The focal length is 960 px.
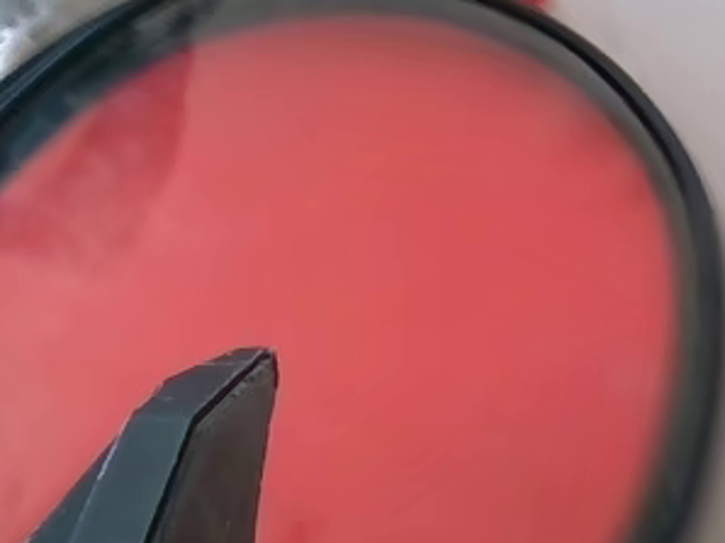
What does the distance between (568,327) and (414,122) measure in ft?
0.202

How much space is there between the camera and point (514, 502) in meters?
0.177

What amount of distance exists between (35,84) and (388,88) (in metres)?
0.081

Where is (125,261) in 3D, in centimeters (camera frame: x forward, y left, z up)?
(21.5, 5.1, 0.2)

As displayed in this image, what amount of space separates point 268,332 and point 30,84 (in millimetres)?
84

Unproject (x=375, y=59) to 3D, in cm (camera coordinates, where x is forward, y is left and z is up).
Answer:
(23.0, -0.4, 5.0)

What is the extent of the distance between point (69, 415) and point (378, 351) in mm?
64

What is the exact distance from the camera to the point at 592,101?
0.217 meters

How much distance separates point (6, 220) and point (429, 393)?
0.338 ft

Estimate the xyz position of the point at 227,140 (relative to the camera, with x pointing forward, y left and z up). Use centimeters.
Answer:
(22.6, 3.0, 3.0)

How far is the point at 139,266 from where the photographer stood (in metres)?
0.214

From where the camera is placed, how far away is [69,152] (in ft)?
0.745

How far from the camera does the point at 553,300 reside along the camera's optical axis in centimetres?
19.6

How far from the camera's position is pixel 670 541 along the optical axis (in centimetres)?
17.4

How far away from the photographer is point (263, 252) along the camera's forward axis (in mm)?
212

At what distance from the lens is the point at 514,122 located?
0.716 ft

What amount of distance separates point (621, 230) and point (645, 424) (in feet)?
0.144

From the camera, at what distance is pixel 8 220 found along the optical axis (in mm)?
222
